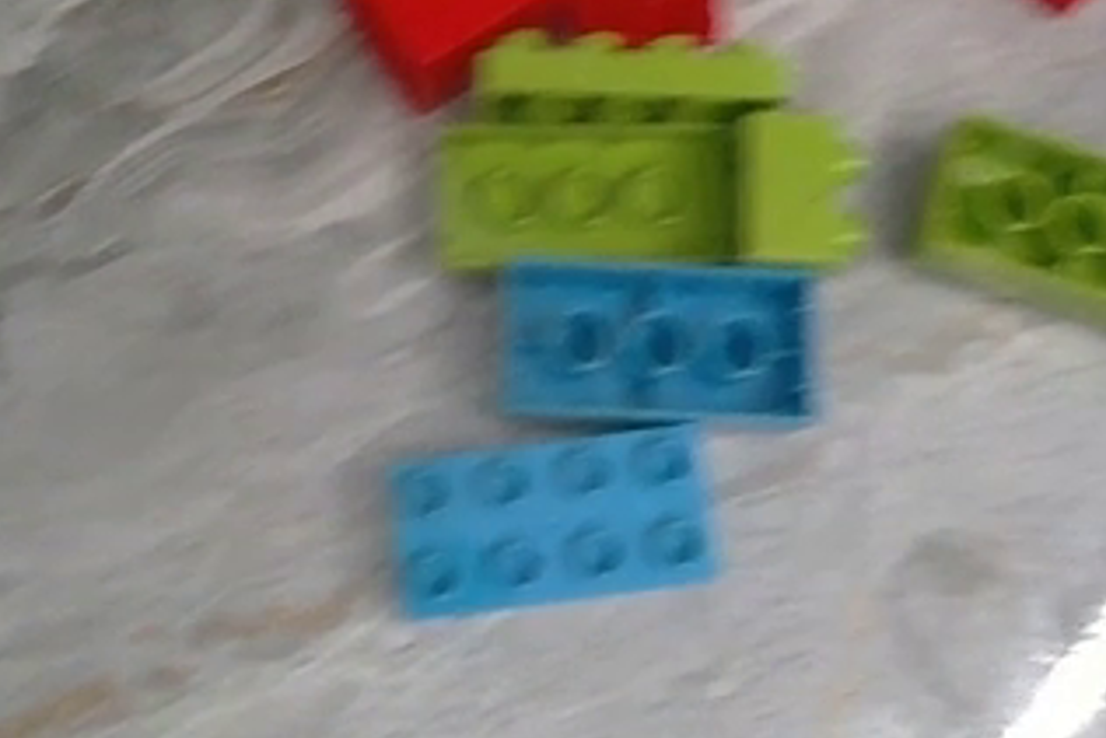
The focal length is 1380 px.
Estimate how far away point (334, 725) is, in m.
0.280
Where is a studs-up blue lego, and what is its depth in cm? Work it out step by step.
Location: (565, 519)
Opposite edges: (396, 543), (708, 501)
Span in the image = √((708 - 396)² + (543 - 501)²) = 315 px
True span ≈ 6.3 cm
Distance from the camera = focal length · true span / span in the image = 1380 · 6.3 / 315 = 27.6 cm
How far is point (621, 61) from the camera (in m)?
0.285
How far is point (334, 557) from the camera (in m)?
0.288
